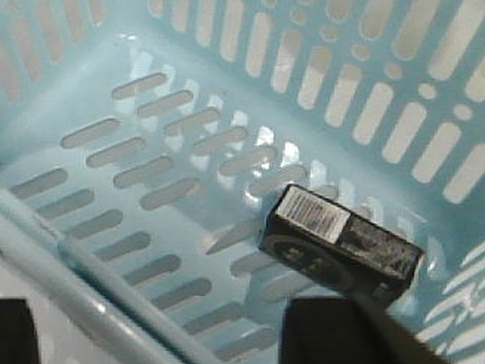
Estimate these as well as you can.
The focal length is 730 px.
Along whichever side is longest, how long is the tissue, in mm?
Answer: Around 73 mm long.
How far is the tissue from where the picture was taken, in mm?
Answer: Depth: 354 mm.
